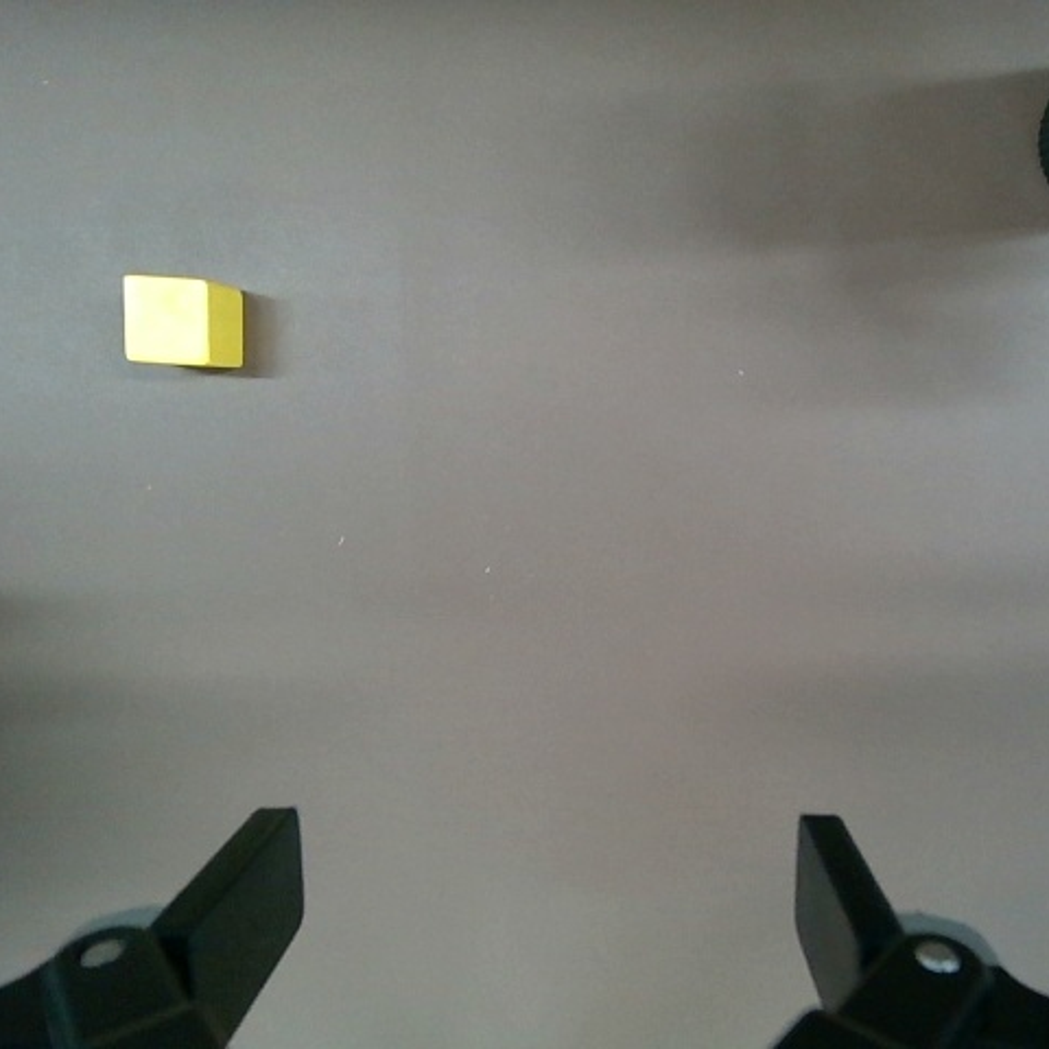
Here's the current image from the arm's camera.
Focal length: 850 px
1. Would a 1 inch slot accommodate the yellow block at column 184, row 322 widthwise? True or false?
false
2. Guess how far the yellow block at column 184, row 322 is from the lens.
485 millimetres
